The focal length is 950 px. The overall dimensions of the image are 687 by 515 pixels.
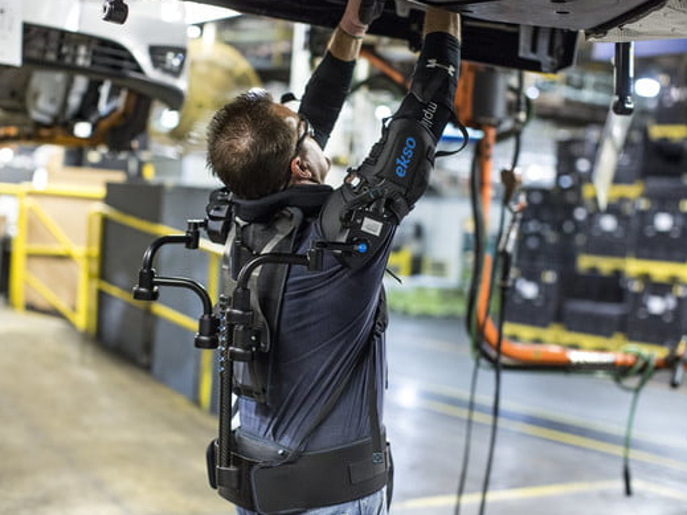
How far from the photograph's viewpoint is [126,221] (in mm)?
9253

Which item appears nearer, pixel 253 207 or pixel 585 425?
pixel 253 207

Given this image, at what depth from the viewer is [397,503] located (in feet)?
19.6

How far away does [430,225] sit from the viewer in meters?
26.8

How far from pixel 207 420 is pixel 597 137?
9925 millimetres

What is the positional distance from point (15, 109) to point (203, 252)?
6.59 feet

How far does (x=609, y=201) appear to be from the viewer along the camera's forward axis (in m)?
13.9

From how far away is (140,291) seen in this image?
2351 millimetres

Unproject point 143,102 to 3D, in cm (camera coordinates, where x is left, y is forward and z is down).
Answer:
(128, 608, -99)

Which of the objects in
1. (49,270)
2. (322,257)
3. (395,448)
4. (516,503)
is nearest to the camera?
(322,257)

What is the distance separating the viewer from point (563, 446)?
806 cm

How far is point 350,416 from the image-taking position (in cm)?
237

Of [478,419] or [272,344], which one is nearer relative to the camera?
[272,344]

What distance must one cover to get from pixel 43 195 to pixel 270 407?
9639mm

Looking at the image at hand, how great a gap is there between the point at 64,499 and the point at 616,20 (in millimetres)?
4175

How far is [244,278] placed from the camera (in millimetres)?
2165

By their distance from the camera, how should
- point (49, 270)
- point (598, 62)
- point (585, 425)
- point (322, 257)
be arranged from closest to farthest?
point (322, 257)
point (585, 425)
point (49, 270)
point (598, 62)

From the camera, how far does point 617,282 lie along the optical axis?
14.1 meters

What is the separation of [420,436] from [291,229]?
5963 mm

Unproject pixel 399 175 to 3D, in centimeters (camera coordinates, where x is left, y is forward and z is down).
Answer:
(-13, 220, -19)

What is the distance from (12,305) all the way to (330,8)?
30.5 ft

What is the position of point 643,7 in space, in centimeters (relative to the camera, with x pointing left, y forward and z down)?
(-68, 215, -56)

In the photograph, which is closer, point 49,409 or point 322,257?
point 322,257
